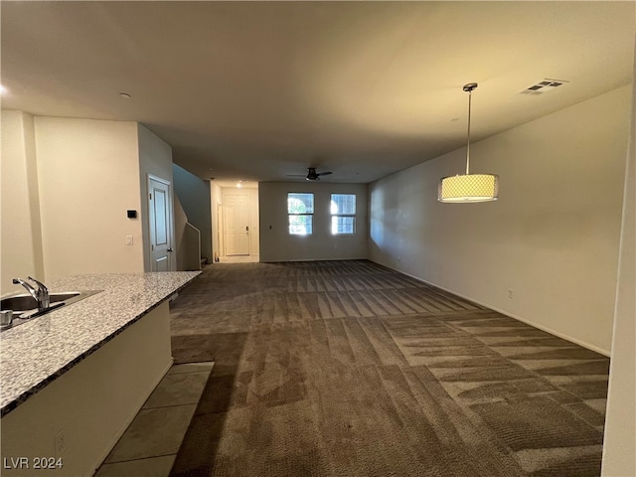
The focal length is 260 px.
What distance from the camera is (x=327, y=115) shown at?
3.12 metres

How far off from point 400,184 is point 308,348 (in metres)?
5.10

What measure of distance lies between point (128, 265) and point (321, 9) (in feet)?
12.1

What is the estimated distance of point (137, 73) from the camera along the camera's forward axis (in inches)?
87.1

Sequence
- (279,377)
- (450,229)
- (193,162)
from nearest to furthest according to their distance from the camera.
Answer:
(279,377) < (450,229) < (193,162)

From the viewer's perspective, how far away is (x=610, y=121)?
2.53 metres

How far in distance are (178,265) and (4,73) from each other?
15.0 feet

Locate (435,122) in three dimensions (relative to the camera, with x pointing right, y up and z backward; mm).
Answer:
(1513, 1487, -3363)

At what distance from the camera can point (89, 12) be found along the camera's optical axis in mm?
1568

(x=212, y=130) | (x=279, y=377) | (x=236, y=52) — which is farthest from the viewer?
(x=212, y=130)

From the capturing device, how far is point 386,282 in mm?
5703

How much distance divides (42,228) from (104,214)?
741 millimetres

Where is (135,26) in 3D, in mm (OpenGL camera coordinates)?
(-1164, 1355, -1672)

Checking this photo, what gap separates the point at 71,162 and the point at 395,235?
643cm

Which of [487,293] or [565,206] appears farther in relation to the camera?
[487,293]

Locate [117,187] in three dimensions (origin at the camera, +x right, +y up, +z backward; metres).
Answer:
(-2.63, 0.67, -3.43)

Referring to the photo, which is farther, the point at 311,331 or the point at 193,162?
the point at 193,162

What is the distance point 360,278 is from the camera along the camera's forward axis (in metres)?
6.10

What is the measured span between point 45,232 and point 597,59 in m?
5.94

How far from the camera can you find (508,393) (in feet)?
6.81

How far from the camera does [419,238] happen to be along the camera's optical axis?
5.84 m

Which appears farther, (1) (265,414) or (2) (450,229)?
(2) (450,229)

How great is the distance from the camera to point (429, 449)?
1.57 metres
